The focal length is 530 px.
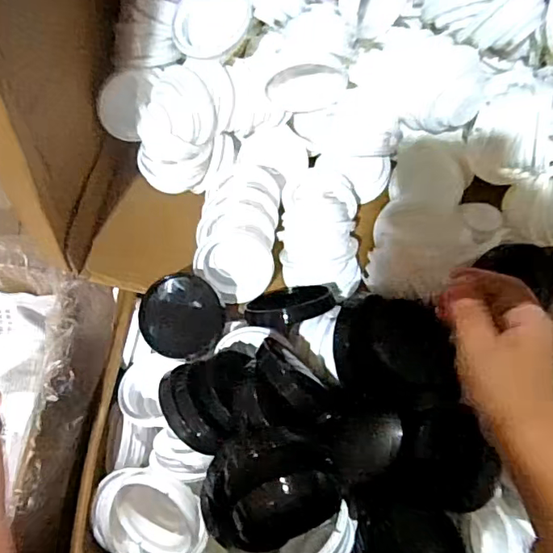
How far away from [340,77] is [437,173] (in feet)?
0.491

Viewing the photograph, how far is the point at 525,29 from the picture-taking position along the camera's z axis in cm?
54.1

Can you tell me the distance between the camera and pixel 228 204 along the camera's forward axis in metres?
0.594

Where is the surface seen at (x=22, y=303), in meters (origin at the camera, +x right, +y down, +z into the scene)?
(-0.328, 0.037, 0.627)

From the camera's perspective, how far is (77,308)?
54.4 centimetres

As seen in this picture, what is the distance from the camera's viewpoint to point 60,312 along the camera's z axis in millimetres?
552

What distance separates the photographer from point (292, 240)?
0.596 m

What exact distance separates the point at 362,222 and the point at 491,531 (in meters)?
0.348

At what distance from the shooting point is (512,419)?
1.148 feet

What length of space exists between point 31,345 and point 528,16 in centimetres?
62.4

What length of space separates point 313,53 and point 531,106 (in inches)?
7.94

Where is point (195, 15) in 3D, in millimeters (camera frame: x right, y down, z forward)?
(-94, -266, 569)

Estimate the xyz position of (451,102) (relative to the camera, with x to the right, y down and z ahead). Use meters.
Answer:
(0.152, -0.158, 0.555)

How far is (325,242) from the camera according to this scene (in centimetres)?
59.3

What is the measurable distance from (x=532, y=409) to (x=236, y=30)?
1.449 ft

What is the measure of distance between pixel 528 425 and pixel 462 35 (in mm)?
366

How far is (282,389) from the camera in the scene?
438 mm

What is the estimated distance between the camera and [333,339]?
50.5 centimetres
